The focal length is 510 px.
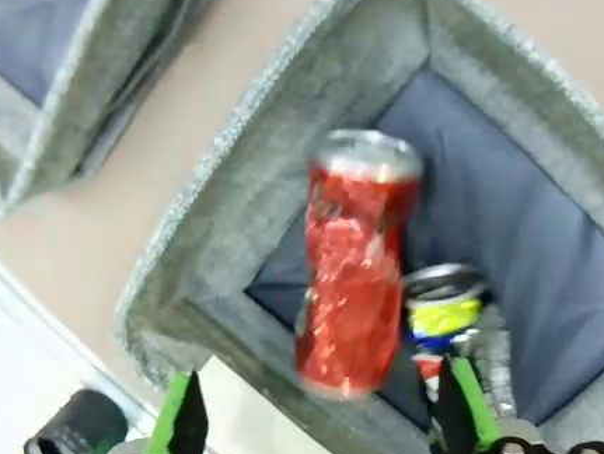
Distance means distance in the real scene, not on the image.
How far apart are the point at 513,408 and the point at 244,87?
0.239m

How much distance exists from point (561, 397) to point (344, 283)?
0.575 feet

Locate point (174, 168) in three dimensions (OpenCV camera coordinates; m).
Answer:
(-0.075, -0.035, 0.296)

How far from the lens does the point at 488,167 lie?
0.258m

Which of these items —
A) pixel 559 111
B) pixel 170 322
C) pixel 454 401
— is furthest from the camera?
pixel 170 322

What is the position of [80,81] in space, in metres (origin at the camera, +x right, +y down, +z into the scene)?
(-0.097, -0.065, 0.205)

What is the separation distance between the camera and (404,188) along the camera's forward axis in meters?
0.209

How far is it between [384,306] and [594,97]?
0.545 feet

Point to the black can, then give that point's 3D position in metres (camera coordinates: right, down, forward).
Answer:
[451, 322], at (0.076, 0.048, 0.249)

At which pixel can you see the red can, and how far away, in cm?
(353, 264), 21.9 cm

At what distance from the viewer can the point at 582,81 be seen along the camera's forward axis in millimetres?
245

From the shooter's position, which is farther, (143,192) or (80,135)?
(143,192)

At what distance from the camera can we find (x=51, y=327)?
51.1 centimetres

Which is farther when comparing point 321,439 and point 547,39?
point 321,439

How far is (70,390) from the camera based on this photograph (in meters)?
0.529

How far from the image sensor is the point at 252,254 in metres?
0.288

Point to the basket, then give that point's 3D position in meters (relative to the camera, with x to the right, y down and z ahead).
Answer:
(223,230), at (-0.043, 0.002, 0.276)

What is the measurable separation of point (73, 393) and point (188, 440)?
0.489 meters

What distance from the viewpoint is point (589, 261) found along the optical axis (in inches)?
10.18

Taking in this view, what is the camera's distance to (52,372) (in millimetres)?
528
